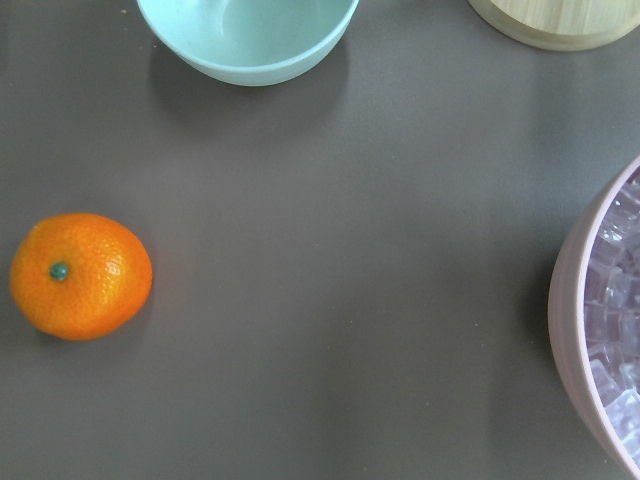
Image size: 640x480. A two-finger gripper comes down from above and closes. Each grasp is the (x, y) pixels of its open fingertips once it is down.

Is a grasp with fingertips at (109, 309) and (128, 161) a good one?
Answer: No

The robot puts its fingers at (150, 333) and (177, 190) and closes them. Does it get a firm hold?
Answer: No

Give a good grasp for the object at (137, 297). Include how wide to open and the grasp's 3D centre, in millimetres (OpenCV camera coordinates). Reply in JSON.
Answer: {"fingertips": [[74, 354], [104, 203]], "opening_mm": 90, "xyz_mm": [-137, 23, 273]}

